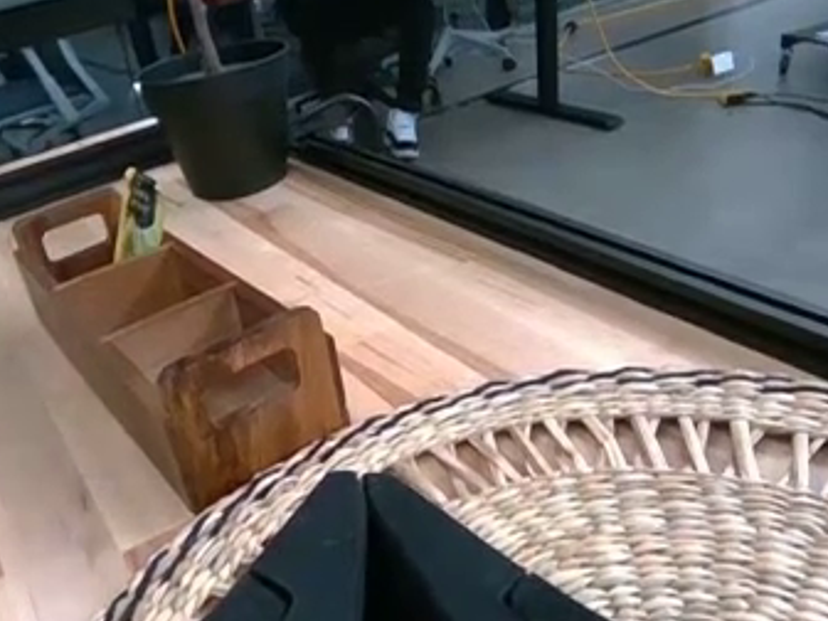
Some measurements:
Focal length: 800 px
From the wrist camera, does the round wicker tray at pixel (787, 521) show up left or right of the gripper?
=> right
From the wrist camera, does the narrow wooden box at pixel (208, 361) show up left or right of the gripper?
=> left
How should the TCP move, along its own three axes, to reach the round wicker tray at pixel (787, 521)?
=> right: 0.150 m, down: 0.083 m, forward: 0.130 m
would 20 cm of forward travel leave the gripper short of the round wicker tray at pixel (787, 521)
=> no
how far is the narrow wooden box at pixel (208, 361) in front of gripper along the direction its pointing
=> 0.198 m
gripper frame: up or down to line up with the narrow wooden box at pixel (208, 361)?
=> down
